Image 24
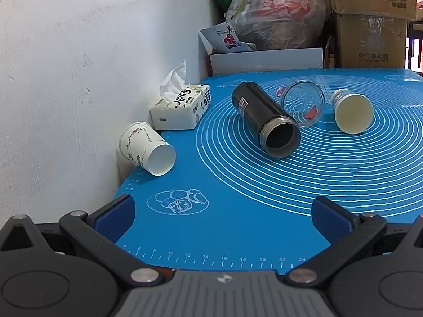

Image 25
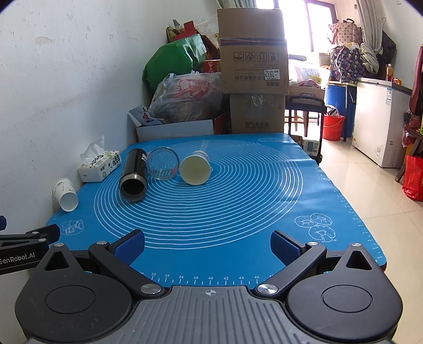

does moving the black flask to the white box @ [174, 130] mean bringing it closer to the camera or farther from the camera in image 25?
Farther
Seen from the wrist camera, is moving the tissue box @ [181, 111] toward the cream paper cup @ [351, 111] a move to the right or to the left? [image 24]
Right
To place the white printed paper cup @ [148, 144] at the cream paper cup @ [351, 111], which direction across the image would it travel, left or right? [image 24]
Right
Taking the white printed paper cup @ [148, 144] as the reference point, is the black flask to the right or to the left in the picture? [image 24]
Right
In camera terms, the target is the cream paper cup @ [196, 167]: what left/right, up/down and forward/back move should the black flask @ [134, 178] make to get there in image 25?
Right 121 mm; up 25 mm; forward 49 mm
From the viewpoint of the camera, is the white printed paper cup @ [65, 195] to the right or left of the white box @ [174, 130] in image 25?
Left
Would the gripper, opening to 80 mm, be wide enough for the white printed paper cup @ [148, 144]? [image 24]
Yes
